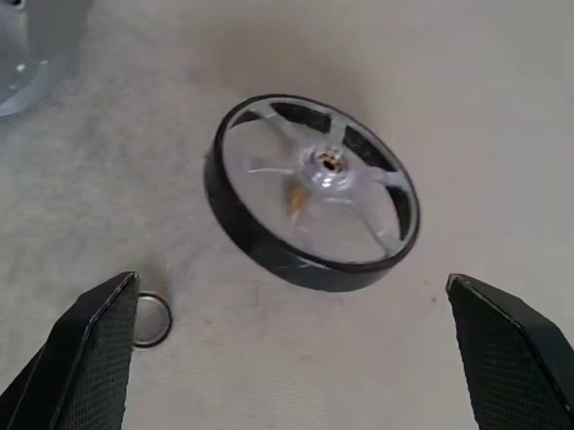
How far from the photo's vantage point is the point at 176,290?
193 millimetres

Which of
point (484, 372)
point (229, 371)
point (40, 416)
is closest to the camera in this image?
point (40, 416)

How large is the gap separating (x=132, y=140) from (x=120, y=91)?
2.4cm

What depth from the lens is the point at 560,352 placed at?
7.8 centimetres

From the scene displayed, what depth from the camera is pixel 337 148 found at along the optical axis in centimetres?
20.8

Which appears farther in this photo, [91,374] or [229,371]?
[229,371]

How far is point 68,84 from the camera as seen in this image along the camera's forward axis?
0.682 ft

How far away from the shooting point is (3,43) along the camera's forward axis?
16.1cm

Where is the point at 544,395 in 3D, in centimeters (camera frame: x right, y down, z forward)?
(3.7, 2.6, 7.4)

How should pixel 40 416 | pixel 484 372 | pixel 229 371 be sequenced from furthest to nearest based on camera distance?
pixel 229 371 → pixel 484 372 → pixel 40 416

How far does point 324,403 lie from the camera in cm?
19.3

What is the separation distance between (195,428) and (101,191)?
0.102m

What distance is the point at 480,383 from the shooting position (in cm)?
9.3

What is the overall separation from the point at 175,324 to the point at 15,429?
0.128 metres

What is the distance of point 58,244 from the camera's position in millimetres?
190

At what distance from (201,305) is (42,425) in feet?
0.435

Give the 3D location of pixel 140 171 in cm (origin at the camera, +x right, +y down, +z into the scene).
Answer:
(-6.4, -1.9, 21.0)

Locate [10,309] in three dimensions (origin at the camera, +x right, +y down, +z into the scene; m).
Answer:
(-0.104, 0.035, 0.174)

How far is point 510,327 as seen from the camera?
8.4 centimetres

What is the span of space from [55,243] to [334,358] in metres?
0.122

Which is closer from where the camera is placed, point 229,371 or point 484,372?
point 484,372

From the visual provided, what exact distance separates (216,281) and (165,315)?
2.5 centimetres

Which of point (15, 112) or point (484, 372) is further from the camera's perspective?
point (15, 112)
